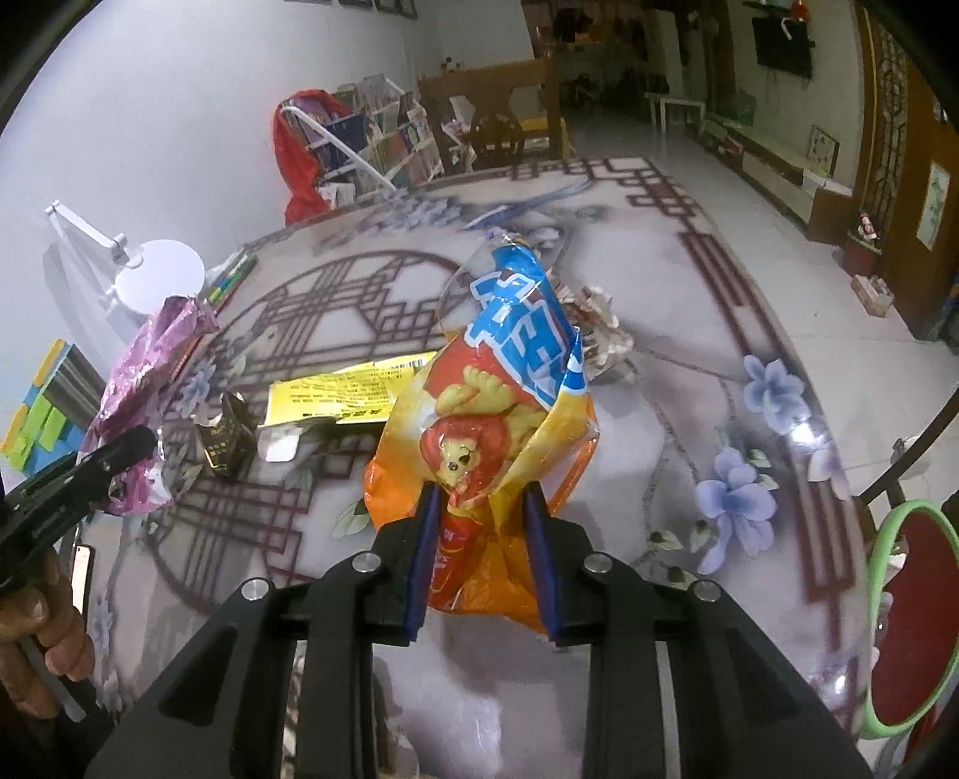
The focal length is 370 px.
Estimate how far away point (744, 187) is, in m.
1.859
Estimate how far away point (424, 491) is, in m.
0.106
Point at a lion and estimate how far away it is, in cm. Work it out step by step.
Position in the image: (498, 412)
Endpoints: (437, 478), (508, 385)
Size in the image = sqrt((508 - 437)**2 + (478 - 385)**2) = 117 px
True size ~ 3.6 cm
Depth = focal length * true size / size in the image = 370 * 3.6 / 117 = 11.4 cm
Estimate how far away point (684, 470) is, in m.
0.182
